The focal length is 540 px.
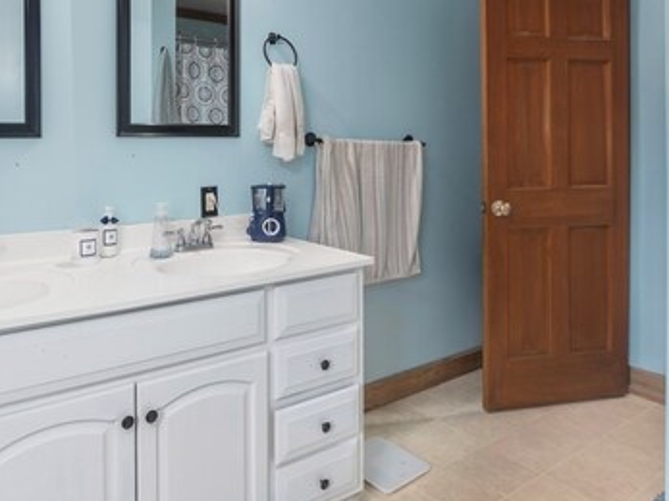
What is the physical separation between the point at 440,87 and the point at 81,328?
2.33 metres

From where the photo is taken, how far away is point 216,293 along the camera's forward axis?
4.61 feet

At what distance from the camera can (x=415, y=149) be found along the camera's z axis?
2.74 metres

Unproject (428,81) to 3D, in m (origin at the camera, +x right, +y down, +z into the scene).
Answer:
(0.45, -0.86, 2.88)

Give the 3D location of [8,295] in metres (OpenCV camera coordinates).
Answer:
(-0.91, 0.13, 1.38)

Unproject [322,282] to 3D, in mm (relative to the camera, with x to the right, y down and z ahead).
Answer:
(-47, 94, 1679)

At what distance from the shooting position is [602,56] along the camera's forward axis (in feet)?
9.32

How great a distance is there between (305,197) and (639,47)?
188 cm

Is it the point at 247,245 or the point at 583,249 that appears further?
the point at 583,249

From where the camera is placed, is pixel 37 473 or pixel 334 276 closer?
pixel 37 473

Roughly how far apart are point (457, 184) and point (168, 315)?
214 cm

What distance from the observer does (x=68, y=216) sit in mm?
1653

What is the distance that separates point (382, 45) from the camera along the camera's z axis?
2.62m

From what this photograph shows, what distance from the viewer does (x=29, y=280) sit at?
4.62 feet

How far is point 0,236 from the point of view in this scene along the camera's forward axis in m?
1.50

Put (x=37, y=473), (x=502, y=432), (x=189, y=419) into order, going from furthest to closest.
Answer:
(x=502, y=432) > (x=189, y=419) > (x=37, y=473)

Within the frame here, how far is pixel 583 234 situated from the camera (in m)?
2.91

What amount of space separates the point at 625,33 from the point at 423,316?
5.49 ft

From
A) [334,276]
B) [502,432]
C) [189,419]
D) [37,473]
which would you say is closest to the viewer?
[37,473]

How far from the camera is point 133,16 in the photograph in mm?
1736

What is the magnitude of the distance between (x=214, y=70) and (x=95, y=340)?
1.20 meters

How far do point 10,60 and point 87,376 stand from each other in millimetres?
1014

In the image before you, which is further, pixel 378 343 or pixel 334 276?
pixel 378 343
